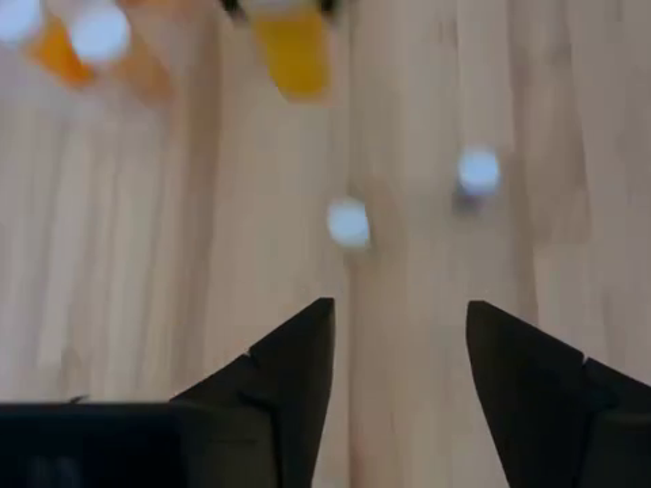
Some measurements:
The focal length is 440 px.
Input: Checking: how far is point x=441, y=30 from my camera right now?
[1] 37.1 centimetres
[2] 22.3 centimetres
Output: 1
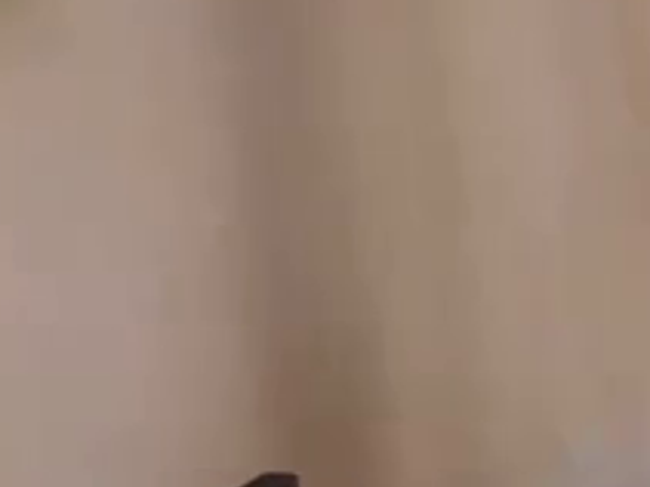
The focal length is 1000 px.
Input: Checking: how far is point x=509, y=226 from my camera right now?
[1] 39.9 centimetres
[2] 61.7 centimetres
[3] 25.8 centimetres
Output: 3
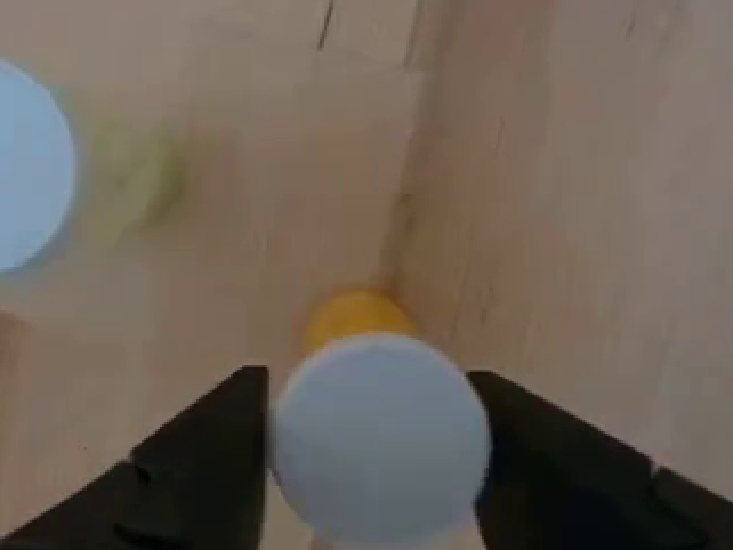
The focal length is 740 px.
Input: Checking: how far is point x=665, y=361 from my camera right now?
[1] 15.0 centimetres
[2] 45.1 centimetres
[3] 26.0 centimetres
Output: 1
